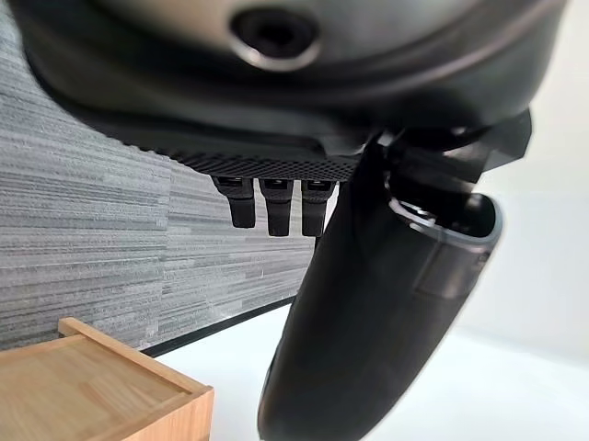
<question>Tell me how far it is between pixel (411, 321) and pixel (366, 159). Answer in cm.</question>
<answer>4</answer>
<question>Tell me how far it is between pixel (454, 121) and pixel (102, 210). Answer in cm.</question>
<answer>78</answer>
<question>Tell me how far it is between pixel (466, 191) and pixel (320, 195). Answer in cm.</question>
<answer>9</answer>
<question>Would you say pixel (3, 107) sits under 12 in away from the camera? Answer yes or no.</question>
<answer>no</answer>
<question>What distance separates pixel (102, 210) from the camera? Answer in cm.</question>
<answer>65</answer>
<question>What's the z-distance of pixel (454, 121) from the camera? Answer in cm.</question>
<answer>6</answer>
